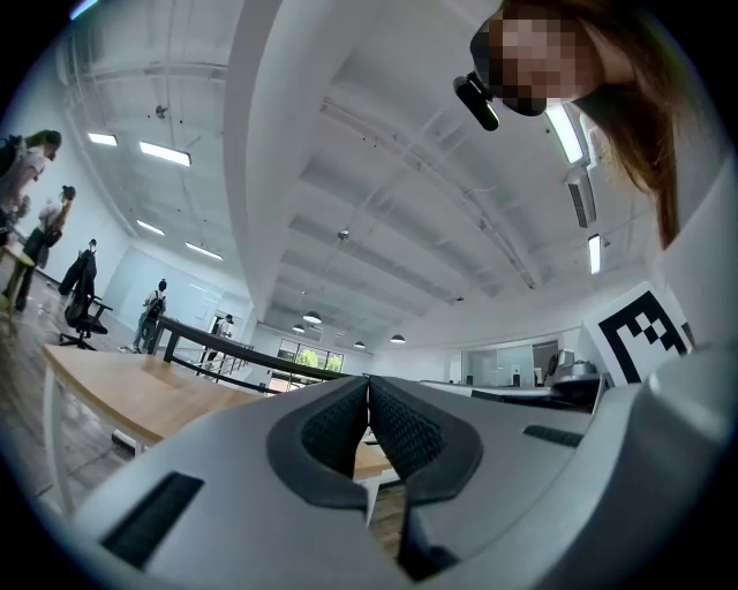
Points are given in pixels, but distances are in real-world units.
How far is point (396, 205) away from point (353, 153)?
1.164 m

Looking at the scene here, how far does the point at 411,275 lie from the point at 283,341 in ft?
18.201

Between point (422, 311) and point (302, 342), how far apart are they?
16.588 feet

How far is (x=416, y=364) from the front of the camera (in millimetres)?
6482

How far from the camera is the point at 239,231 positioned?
1.717m

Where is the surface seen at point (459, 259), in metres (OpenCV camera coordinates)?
(2.217, -0.814, 3.983)

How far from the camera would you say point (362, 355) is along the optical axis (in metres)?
7.619

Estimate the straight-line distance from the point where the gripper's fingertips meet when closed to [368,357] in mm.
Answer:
7917

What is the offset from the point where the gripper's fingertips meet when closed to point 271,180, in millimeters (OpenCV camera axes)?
(-1099, -1313, 1492)

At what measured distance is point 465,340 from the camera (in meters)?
5.457

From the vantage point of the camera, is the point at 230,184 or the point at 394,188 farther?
the point at 394,188

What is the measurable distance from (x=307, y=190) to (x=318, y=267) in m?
2.670

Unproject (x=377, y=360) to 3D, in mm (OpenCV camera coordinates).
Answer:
(358, 2939, 7307)

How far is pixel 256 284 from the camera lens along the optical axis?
3.425 m

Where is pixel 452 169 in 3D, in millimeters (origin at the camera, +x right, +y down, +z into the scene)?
(1175, -1742, 2033)

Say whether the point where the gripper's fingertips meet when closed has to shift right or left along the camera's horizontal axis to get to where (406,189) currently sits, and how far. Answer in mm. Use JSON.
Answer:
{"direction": "right", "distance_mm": 608}

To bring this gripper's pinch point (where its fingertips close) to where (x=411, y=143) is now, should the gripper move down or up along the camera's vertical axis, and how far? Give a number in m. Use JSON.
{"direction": "up", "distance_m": 1.964}

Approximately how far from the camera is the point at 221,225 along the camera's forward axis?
3688 mm

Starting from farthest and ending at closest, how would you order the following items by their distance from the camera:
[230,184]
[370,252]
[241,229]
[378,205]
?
[370,252] → [378,205] → [241,229] → [230,184]

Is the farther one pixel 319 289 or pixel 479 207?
pixel 319 289

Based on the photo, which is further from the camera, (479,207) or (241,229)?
(479,207)

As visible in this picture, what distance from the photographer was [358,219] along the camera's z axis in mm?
3447

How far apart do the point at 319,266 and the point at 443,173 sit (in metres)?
4.201

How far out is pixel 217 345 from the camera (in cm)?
97.2

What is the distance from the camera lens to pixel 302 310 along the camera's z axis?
7.251 meters

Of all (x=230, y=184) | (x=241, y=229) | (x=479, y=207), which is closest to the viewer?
(x=230, y=184)

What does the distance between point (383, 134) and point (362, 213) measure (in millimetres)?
1630
